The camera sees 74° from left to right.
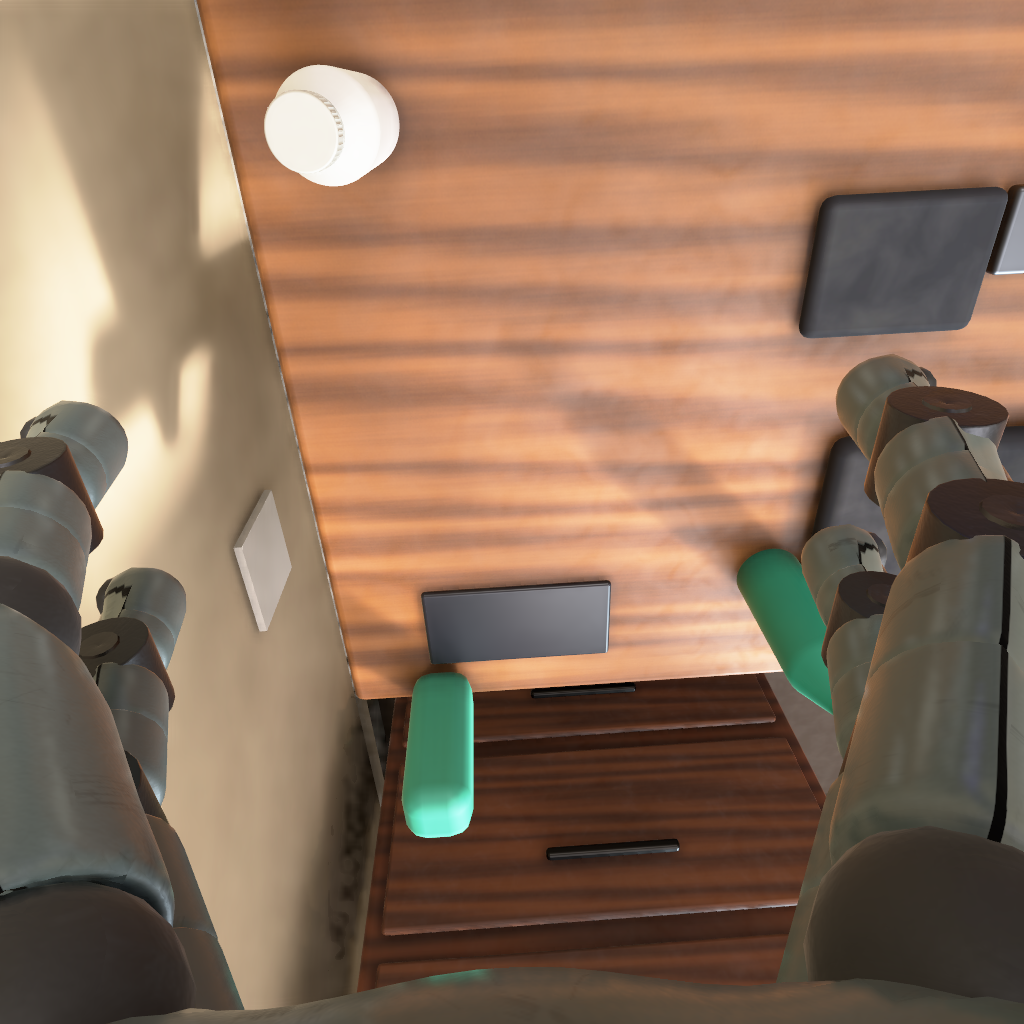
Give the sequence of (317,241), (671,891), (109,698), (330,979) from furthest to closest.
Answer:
(330,979) → (671,891) → (317,241) → (109,698)

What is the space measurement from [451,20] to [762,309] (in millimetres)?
289

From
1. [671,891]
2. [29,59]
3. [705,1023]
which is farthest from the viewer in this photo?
[671,891]

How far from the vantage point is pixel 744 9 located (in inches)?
16.44

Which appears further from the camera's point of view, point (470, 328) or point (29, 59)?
point (29, 59)

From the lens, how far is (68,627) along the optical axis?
78mm

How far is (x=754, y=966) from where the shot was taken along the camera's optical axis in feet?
3.152

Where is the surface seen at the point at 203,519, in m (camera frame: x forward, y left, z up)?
(0.845, 0.385, -0.009)

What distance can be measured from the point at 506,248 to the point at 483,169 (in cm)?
5.3

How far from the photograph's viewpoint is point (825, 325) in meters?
0.506

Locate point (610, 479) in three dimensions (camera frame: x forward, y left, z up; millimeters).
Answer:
(586, -85, 28)

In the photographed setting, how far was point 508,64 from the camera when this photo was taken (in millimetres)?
426

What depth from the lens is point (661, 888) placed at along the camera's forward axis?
1.060m

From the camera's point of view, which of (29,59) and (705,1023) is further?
(29,59)

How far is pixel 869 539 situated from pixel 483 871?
112.2 centimetres

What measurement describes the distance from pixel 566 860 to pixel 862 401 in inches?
45.29

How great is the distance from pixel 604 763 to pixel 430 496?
0.864m

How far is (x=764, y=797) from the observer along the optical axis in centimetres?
118.7

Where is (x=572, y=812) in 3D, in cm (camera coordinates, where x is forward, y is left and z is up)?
(117.9, -10.5, -52.3)

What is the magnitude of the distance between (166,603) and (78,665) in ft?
0.239

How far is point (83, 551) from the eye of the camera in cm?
9.5

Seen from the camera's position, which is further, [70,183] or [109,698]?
[70,183]

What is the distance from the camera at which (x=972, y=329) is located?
1.744ft
